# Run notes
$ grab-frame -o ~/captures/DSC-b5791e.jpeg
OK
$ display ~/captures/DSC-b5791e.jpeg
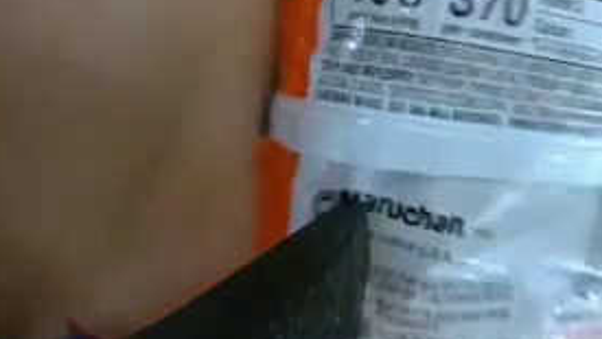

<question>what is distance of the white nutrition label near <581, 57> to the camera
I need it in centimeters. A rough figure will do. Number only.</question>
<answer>11</answer>
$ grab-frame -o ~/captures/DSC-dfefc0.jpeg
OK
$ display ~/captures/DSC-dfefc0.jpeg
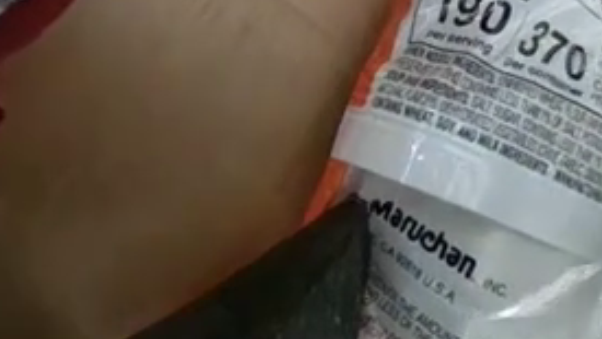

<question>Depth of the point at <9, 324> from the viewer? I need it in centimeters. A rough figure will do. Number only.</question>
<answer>9</answer>
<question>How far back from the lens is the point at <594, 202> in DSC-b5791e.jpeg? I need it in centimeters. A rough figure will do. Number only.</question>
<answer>11</answer>
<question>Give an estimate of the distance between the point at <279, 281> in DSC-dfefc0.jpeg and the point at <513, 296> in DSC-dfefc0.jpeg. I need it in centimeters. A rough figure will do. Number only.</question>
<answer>4</answer>
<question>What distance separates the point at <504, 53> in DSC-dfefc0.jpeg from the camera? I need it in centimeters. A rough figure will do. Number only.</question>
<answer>10</answer>
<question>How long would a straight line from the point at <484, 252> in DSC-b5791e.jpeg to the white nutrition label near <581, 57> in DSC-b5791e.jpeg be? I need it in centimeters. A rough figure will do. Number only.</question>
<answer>3</answer>
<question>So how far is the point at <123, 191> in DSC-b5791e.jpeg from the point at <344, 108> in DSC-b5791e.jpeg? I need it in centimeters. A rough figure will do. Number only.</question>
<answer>4</answer>
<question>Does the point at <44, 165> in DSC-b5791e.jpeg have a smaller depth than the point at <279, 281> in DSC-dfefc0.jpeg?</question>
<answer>No.</answer>
